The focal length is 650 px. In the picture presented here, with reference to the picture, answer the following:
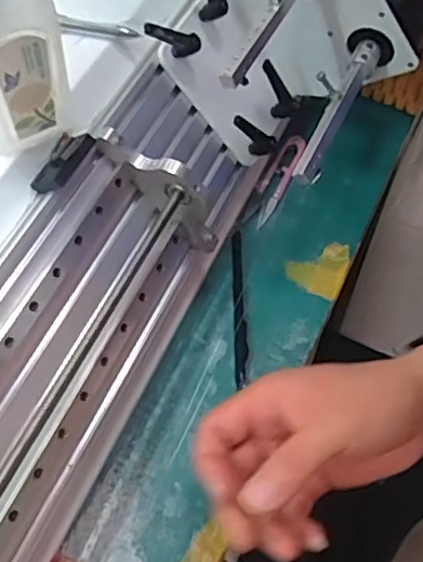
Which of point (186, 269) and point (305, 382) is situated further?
point (186, 269)

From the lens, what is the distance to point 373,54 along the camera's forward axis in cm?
47.2

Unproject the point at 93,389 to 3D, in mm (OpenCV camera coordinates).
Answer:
(-73, 67, 410)

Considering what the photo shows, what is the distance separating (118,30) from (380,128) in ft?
0.84

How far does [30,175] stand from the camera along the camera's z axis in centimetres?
41.4

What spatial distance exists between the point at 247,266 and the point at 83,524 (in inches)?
8.79

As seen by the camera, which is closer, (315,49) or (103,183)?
(103,183)

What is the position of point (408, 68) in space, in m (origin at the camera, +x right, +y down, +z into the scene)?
(0.151, -0.164, 0.483)

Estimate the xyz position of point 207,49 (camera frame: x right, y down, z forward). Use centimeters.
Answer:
(-0.3, -17.8, 48.6)

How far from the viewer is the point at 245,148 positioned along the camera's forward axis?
0.51 meters

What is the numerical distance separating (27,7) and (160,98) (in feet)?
0.47

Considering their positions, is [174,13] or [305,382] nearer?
[305,382]

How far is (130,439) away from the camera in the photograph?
1.505 feet

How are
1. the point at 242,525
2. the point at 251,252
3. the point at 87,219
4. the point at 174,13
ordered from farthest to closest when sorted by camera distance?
the point at 251,252 > the point at 174,13 > the point at 87,219 > the point at 242,525

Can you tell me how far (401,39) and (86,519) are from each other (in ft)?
1.32

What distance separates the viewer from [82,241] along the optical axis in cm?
40.5

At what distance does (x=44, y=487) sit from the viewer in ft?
1.26

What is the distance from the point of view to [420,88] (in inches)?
22.87

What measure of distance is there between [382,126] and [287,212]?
0.13m

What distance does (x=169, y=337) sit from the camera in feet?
1.63

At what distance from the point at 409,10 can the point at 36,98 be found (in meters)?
0.32

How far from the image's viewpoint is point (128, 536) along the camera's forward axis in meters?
0.43

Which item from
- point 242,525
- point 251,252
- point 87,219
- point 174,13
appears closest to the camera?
point 242,525
